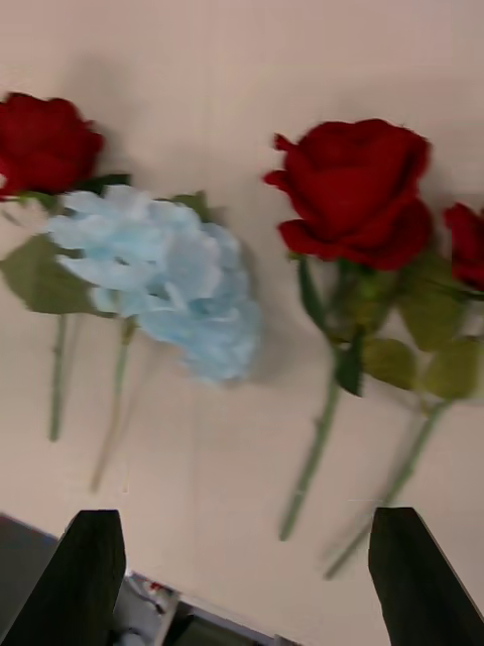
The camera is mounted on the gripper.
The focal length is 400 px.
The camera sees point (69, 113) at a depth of 27.1 cm.
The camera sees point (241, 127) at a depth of 26.4 cm.
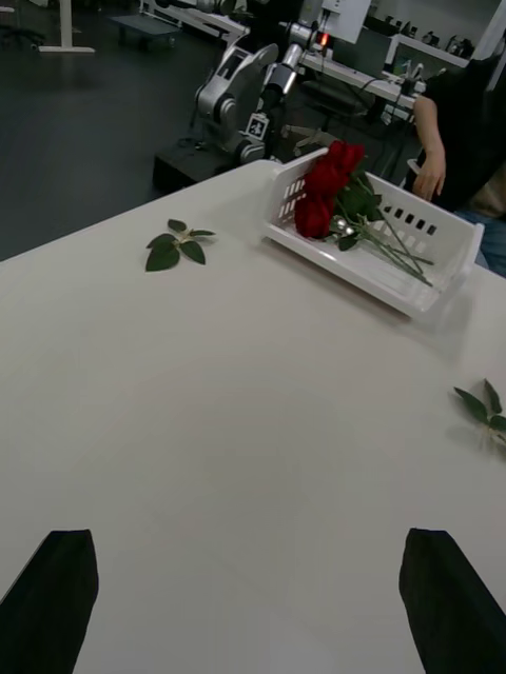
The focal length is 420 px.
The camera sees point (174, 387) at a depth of 47.8 cm.
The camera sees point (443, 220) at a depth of 82.3 cm.
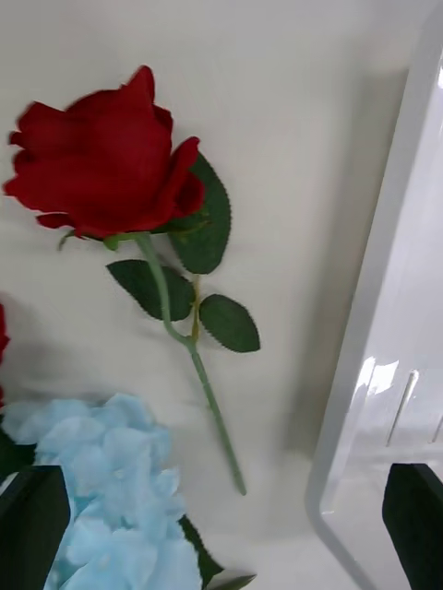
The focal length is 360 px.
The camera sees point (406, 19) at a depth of 20.0 cm.
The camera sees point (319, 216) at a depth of 23.3 cm.
